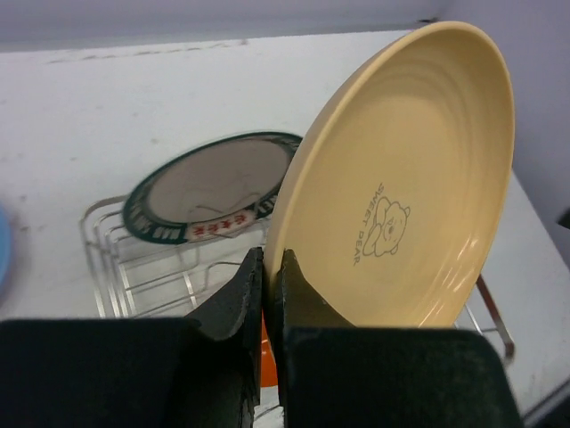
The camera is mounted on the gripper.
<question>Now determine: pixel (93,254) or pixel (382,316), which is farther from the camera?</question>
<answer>Given pixel (93,254) and pixel (382,316), the farther one from the lens is pixel (93,254).</answer>
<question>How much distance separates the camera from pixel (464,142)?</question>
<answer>In camera coordinates, pixel (464,142) has a depth of 213 millimetres.</answer>
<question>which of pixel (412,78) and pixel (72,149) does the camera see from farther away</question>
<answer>Of the two, pixel (412,78) and pixel (72,149), the farther is pixel (72,149).</answer>
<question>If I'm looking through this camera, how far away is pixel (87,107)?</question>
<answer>Pixel (87,107) appears at a camera distance of 449 millimetres.</answer>
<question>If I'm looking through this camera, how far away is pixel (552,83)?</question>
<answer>Seen from the camera, pixel (552,83) lies at a depth of 629 millimetres.</answer>
